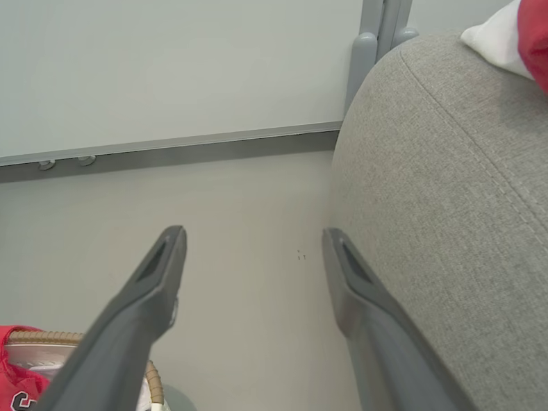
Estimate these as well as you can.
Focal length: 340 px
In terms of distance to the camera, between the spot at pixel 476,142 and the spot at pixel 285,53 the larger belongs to the spot at pixel 285,53.
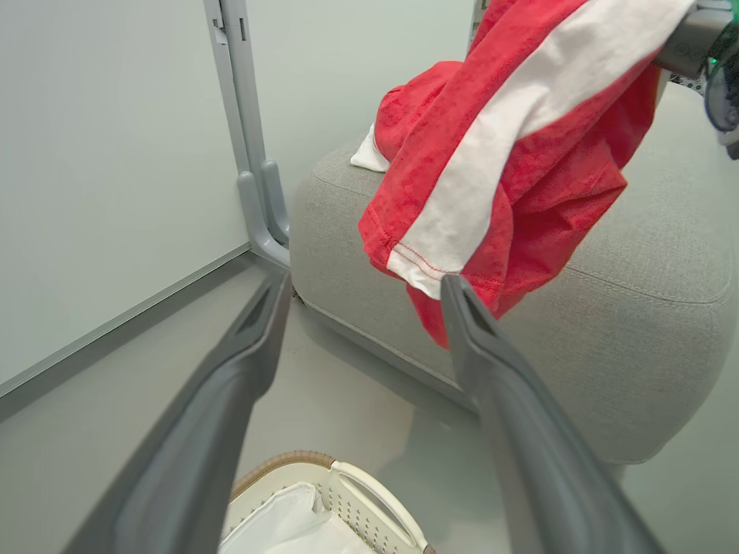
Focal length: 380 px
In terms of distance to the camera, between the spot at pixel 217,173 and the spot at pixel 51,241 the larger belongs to the spot at pixel 217,173.
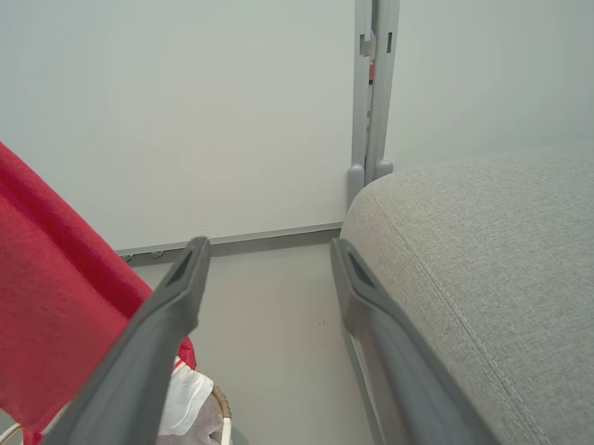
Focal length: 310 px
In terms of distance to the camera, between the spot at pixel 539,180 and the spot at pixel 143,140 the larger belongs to the spot at pixel 143,140.
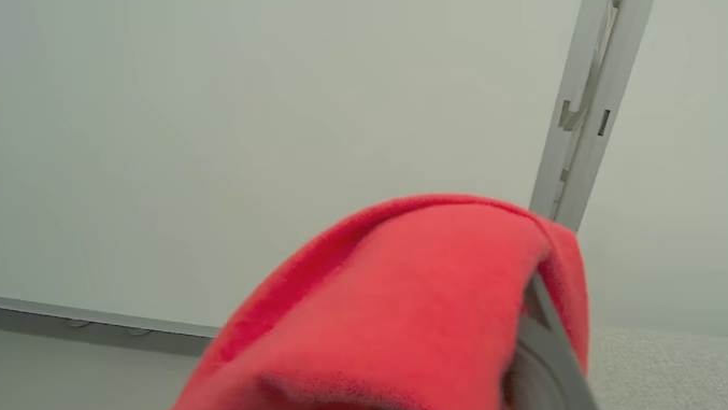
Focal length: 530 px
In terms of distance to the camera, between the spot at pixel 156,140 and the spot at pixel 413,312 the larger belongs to the spot at pixel 156,140.
